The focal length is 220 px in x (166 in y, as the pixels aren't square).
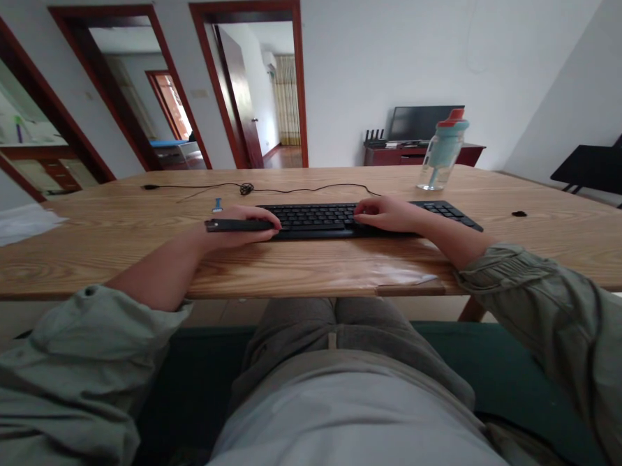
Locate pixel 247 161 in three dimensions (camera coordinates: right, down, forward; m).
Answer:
(-0.799, -1.205, 2.685)

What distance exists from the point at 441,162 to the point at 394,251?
401 mm

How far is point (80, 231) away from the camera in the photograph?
1.395 feet

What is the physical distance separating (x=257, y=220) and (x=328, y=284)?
155 millimetres

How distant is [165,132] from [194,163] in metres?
2.10

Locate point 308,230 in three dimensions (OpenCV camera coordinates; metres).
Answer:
(-0.004, -0.008, 0.390)

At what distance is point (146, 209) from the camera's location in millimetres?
525

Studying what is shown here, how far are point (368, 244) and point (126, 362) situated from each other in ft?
1.12

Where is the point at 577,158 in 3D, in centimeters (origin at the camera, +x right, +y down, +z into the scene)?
(230.9, -85.9, 180.4)

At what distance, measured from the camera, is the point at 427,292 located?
10.87 inches

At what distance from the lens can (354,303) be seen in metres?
0.61

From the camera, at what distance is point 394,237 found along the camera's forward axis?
14.95 inches

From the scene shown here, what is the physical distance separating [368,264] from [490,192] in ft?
1.68

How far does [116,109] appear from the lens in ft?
7.08

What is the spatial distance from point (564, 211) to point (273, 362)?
2.277 ft

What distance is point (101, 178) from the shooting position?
2352mm

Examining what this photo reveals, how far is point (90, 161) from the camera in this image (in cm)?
212.9

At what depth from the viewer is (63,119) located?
177.9 cm
